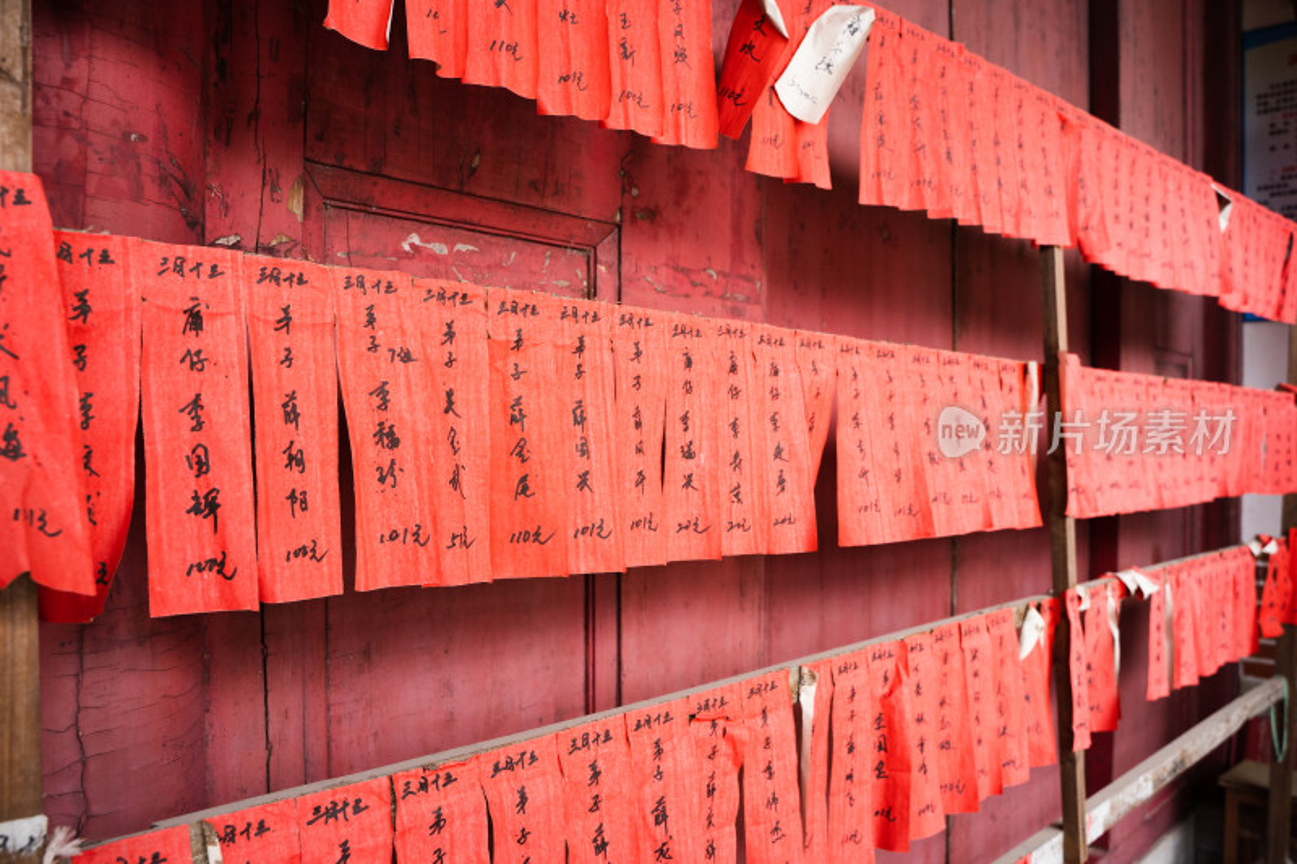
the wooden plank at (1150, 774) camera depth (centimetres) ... 163
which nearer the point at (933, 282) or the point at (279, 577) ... point at (279, 577)
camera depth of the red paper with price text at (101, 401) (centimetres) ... 66
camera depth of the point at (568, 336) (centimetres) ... 86
